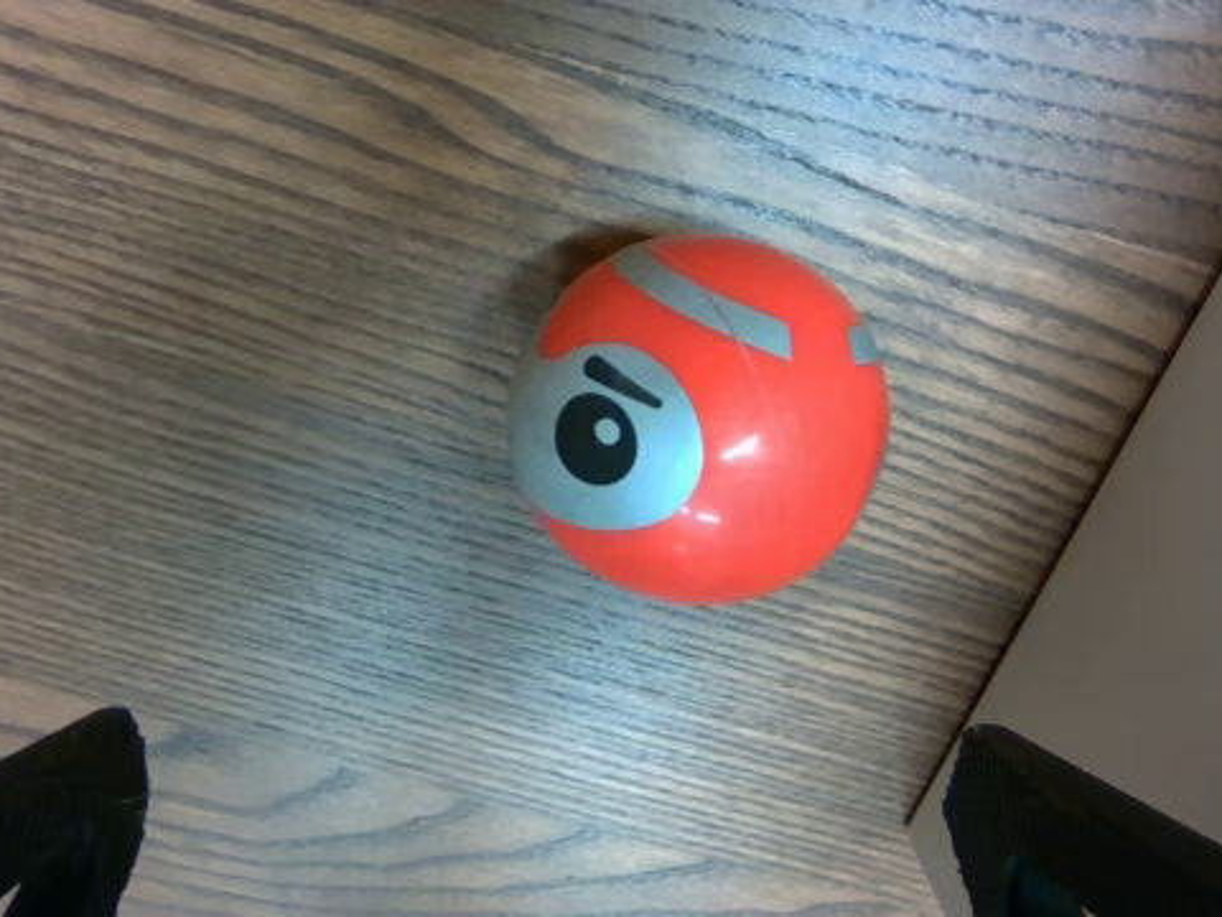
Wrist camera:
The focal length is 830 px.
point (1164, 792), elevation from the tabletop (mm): 54
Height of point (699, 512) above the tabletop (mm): 58
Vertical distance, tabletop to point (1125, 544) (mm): 16
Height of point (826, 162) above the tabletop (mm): 0
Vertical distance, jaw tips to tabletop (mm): 81
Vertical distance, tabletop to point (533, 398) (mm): 43
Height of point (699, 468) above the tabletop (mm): 57
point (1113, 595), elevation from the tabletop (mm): 20
